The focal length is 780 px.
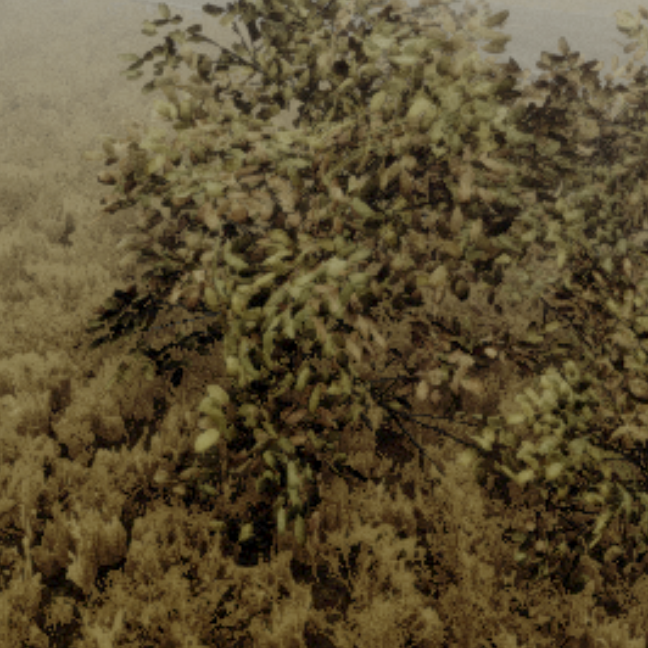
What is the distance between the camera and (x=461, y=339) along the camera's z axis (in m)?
6.71

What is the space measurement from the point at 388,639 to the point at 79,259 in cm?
510

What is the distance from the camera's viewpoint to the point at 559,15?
21.4 meters

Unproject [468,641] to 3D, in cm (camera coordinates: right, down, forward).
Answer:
(76, 171, 501)

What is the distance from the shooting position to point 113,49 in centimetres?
1805

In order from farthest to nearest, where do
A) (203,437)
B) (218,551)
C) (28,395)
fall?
(28,395) > (218,551) > (203,437)

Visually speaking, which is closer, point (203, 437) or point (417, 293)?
point (203, 437)

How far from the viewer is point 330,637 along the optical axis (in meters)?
4.90

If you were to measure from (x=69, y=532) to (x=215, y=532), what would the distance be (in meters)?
0.94

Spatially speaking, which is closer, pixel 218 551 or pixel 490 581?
pixel 490 581

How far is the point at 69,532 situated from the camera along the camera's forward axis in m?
5.21

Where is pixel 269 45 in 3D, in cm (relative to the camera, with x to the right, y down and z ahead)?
(-41, -208, 550)

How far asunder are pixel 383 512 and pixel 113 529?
6.02ft

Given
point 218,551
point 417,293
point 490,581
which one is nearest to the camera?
point 490,581

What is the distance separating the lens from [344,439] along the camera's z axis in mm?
6137

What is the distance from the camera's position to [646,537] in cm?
465

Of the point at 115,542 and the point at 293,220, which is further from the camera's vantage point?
the point at 115,542

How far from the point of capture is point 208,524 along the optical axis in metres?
5.41

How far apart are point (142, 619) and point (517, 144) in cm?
382

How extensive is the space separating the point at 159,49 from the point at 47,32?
15376 mm

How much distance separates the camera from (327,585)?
17.8 feet

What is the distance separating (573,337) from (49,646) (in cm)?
434

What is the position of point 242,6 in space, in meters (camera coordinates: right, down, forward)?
(-0.57, -2.23, 5.13)
